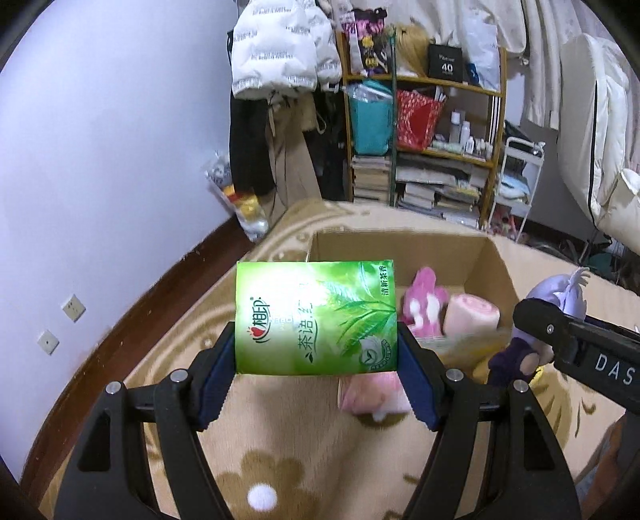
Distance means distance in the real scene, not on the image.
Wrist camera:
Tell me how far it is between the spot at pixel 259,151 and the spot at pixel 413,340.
1.027 metres
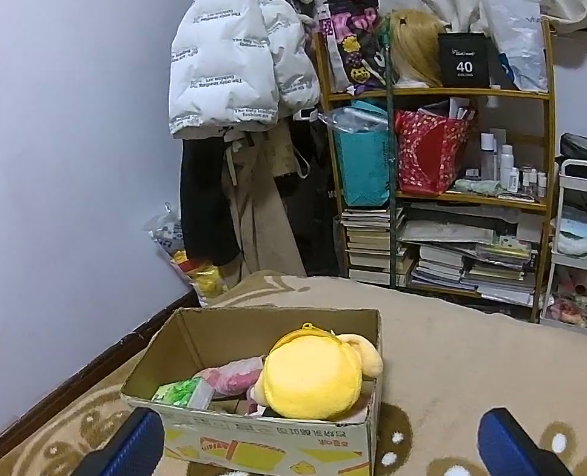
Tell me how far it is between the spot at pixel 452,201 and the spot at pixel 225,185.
0.722 metres
